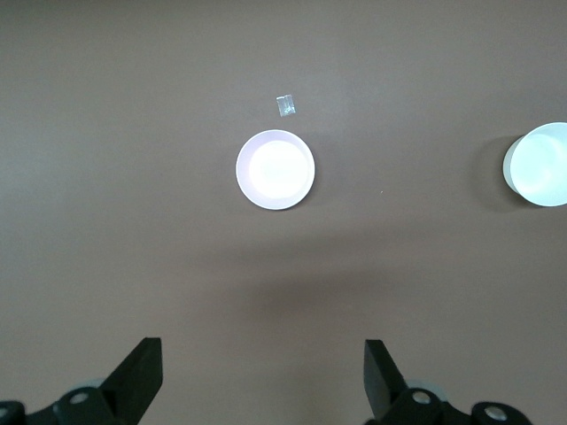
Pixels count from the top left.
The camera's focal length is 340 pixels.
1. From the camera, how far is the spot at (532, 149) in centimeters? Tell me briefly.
52.6cm from the camera.
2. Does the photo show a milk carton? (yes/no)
no
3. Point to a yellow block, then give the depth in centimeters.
I don't see a yellow block.
